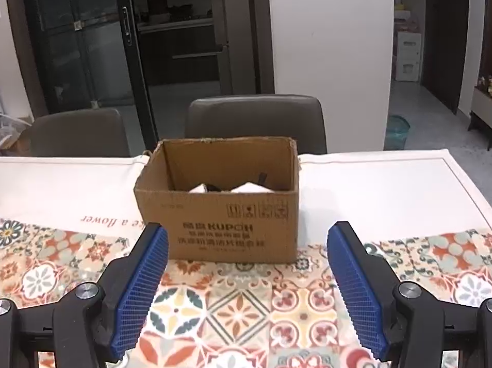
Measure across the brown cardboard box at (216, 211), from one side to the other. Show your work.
True size: about 20.3 cm
Edge pixels: (216, 139), (216, 261)
Apparent size = 261 - 139 = 122 px
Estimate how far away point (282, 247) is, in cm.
45.1
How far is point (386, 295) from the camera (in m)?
0.077
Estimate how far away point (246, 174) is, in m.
0.562
